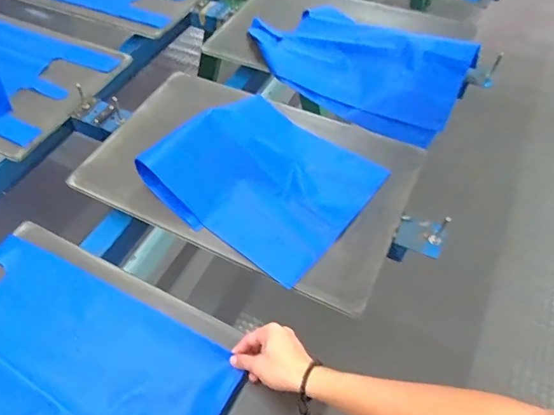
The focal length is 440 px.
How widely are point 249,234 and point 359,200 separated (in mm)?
204

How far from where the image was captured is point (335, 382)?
0.522m

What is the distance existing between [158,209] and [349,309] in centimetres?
38.3

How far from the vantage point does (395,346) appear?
5.206ft

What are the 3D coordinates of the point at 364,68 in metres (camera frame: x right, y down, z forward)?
(0.196, -0.318, 1.042)

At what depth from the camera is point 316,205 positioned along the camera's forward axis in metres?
0.806

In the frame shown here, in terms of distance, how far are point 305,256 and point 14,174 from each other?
2.384 ft

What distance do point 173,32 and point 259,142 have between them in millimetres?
663

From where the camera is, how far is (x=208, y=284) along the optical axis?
1.542m

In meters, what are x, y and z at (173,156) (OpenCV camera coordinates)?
(-0.188, -0.092, 0.785)

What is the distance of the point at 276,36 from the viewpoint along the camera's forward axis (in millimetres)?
1142

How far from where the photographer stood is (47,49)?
1.087 metres

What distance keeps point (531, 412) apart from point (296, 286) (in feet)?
1.181

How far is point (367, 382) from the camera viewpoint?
0.514m

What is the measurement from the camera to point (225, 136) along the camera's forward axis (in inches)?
32.96

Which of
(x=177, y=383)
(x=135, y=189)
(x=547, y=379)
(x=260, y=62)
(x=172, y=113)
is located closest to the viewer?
(x=177, y=383)

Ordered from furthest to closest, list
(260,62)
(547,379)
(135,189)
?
1. (547,379)
2. (260,62)
3. (135,189)

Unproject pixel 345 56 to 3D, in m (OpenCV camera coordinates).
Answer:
(0.157, -0.352, 1.059)

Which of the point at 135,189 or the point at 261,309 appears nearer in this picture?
the point at 135,189

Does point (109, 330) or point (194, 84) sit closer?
point (109, 330)

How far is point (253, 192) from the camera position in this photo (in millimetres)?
815

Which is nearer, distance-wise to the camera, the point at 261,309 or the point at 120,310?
the point at 120,310

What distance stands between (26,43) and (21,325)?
81.8 centimetres
